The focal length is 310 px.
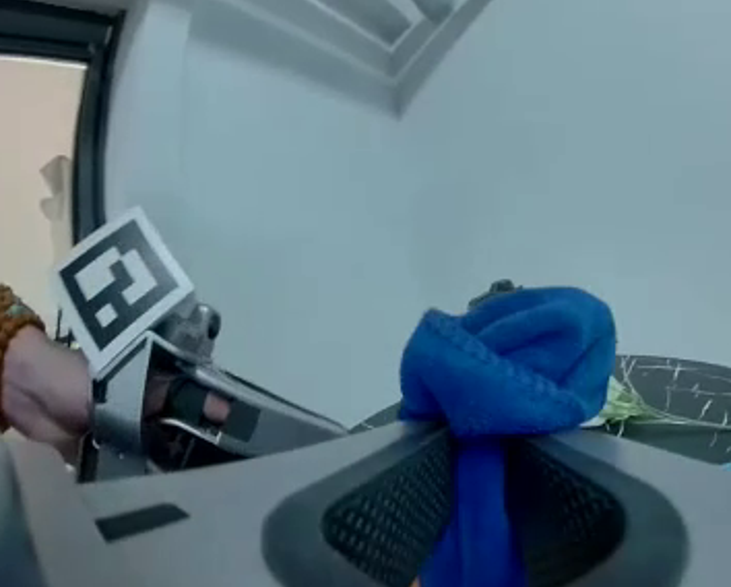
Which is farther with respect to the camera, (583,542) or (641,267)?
(641,267)

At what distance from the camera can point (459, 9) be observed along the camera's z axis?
1015mm

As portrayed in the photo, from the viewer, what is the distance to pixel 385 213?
4.013 ft

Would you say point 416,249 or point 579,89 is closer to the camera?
point 579,89

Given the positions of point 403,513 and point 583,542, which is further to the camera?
point 403,513

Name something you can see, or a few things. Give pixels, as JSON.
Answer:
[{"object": "cloth", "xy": [502, 358]}]

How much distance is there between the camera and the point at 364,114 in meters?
1.163

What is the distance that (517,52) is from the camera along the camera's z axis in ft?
2.930

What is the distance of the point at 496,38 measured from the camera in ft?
3.072

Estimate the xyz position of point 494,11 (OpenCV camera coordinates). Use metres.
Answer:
(0.423, -1.158, 0.915)

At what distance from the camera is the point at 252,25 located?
0.799 metres

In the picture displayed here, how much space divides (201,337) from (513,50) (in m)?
1.336

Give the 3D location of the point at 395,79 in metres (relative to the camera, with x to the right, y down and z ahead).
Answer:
(0.077, -0.986, 1.291)

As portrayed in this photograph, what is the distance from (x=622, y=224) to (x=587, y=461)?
42.86 inches

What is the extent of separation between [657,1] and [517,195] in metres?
0.938

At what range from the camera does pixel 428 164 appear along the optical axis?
124.1cm

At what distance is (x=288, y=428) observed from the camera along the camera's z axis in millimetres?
175

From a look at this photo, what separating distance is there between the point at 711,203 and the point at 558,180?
1.790 ft
